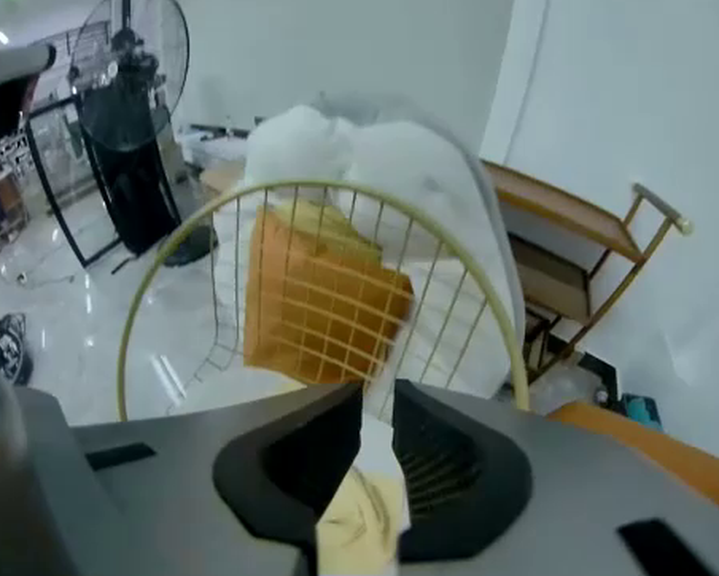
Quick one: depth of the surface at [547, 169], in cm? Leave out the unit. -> 57.1
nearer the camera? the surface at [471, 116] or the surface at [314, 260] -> surface at [314, 260]
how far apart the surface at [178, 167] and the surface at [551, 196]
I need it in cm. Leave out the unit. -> 308.1
